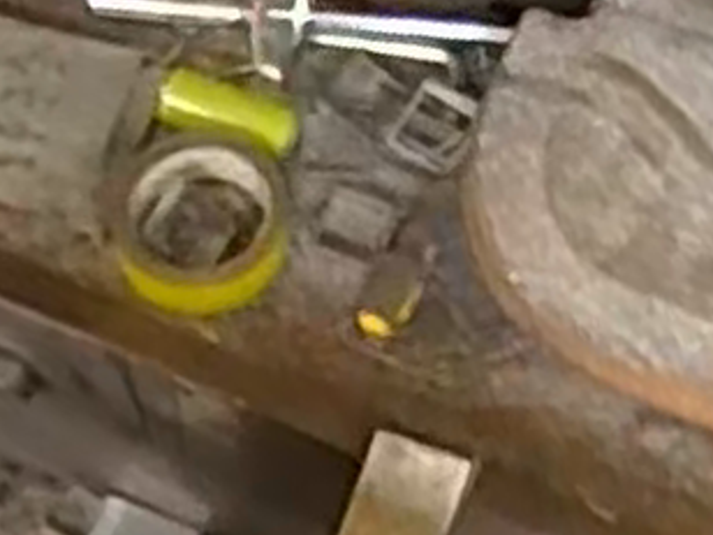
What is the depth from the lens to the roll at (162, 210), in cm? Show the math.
Edge pixels: (201, 133), (201, 319)
Physical span across the line of sight: about 10.5 cm
Span in pixels = 319 - 133 = 186 px
Focal length: about 1740 px
Distance = focal length * physical span / span in pixels = 1740 * 10.5 / 186 = 98.2 cm
